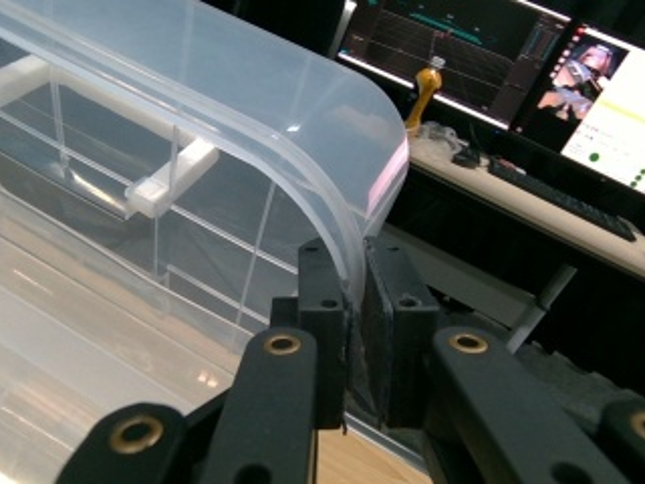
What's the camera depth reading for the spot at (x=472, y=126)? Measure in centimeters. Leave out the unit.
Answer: 140
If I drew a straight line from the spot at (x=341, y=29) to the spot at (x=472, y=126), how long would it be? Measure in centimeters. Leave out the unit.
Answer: 51
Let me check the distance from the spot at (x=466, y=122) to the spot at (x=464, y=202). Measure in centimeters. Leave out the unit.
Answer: 54
